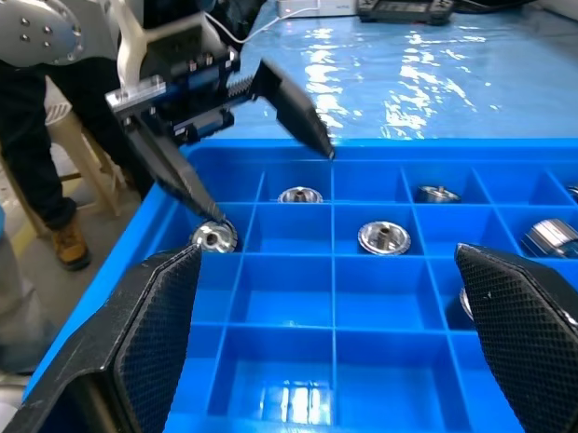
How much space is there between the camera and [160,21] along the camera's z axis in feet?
0.612

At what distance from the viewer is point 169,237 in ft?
0.784

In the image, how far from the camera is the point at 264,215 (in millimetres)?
254

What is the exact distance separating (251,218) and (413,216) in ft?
0.351

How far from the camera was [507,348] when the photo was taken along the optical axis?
7.9 centimetres

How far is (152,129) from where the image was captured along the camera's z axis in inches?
7.35

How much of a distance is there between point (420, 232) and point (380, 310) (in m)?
0.056

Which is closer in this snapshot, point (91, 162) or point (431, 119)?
point (431, 119)

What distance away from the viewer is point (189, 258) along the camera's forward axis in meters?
0.091

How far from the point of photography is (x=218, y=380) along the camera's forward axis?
0.173 m

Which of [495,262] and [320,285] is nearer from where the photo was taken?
[495,262]

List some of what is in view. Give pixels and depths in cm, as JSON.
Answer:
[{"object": "roller", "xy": [216, 236], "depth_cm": 23.8}]

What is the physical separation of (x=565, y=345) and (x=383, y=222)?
0.186 m

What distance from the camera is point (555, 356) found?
0.065 metres

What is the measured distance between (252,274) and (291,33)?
685 millimetres

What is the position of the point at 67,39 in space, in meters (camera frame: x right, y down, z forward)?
(-0.147, -0.117, 0.238)

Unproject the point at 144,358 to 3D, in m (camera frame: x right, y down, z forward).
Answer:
(-0.026, 0.026, 0.065)

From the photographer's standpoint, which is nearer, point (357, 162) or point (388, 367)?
point (388, 367)
